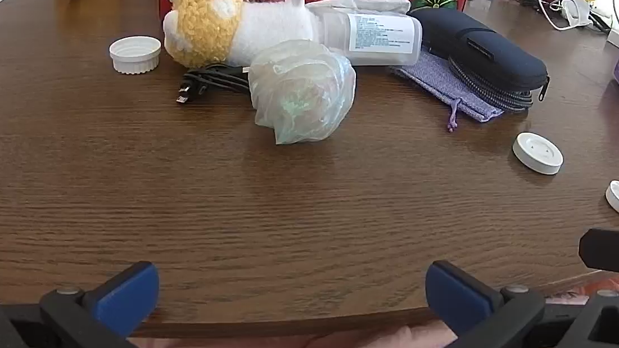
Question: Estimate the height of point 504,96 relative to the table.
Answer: 1.6 centimetres

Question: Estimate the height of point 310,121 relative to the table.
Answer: 2.5 centimetres

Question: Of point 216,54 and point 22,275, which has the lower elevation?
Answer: point 22,275

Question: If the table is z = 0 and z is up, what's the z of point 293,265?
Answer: 0.0 centimetres

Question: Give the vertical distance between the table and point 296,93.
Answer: 4.1 centimetres

